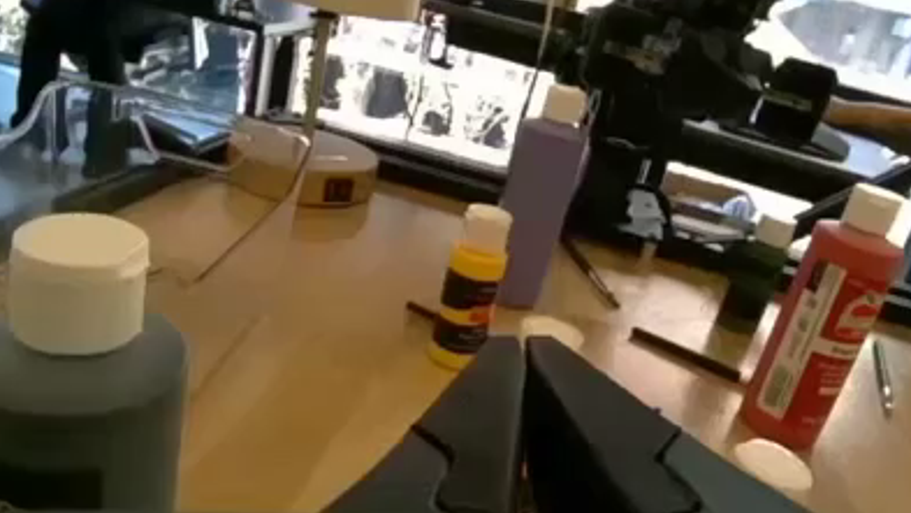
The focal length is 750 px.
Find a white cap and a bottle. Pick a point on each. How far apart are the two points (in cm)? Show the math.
White cap: pixel (77, 261), depth ≈ 17.3 cm
Bottle: pixel (849, 265), depth ≈ 42.0 cm
Gap in the image plane ≈ 31.2 cm
Depth gap = 42.0 - 17.3 = 24.7 cm
Total distance = √(gap in the image plane² + depth gap²) = √(31.2² + 24.7²) = 39.8 cm
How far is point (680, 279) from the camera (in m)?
0.70
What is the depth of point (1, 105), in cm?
318.0
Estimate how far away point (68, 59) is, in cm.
276.6
